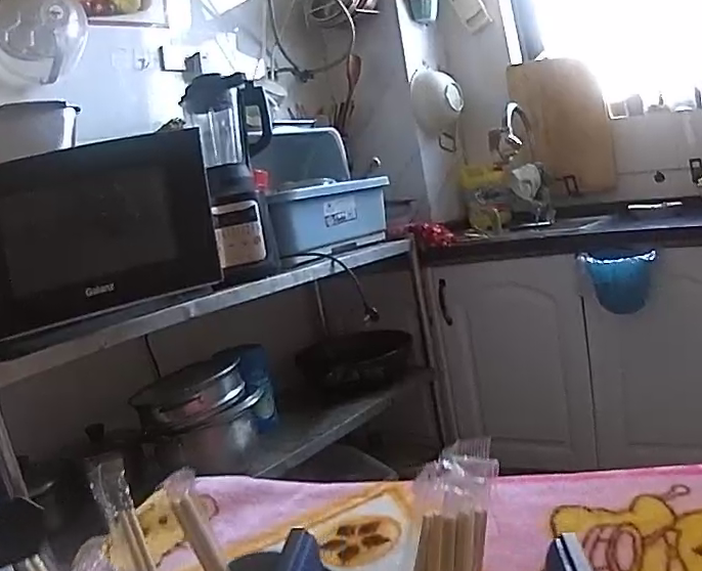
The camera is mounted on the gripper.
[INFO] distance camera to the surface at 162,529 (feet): 2.2
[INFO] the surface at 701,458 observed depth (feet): 4.4
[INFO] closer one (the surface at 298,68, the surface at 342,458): surface at 342,458
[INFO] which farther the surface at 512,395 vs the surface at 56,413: surface at 512,395
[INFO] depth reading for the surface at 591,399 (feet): 4.9
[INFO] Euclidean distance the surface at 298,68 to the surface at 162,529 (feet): 5.2
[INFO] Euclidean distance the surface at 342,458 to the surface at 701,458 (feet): 2.9
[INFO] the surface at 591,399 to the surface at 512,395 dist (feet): 0.7
